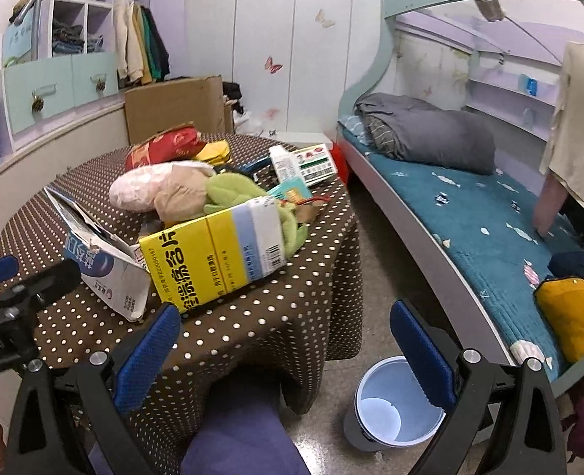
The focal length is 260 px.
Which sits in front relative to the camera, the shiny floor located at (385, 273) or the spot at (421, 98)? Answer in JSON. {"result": "shiny floor located at (385, 273)"}
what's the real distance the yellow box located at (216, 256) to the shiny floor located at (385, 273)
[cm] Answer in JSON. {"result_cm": 116.6}
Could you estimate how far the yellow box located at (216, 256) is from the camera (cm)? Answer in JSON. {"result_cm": 15.7}
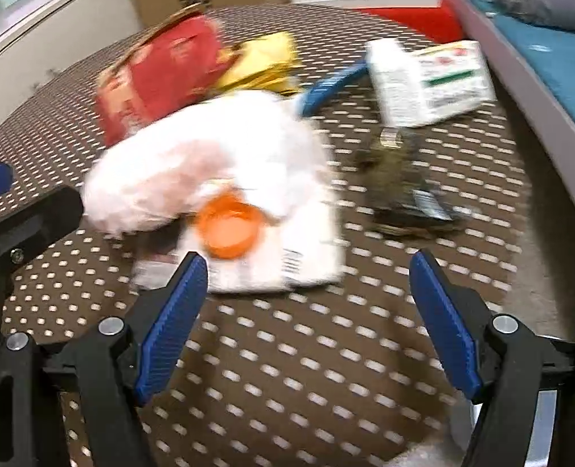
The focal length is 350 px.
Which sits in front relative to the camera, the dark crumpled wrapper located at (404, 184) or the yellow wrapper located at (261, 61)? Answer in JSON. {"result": "dark crumpled wrapper"}
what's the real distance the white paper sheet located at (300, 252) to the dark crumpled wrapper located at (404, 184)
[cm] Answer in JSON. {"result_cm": 6.2}
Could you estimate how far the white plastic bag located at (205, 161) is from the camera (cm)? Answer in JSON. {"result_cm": 15.8}
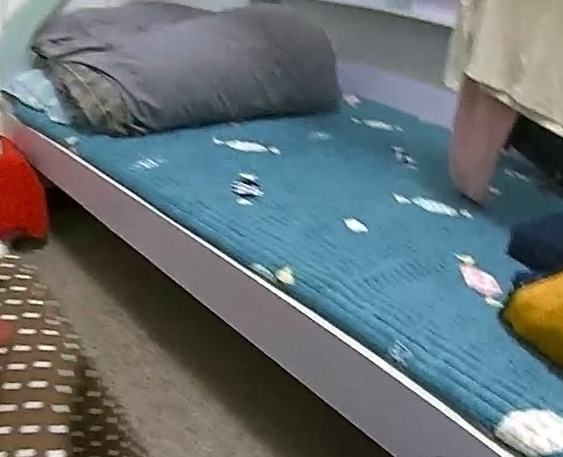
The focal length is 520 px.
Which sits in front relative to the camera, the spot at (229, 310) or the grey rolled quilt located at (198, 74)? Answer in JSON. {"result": "spot at (229, 310)"}
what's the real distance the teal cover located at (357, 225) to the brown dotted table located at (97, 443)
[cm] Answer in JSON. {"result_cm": 76.9}
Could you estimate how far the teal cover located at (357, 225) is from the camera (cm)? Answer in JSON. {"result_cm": 97.2}
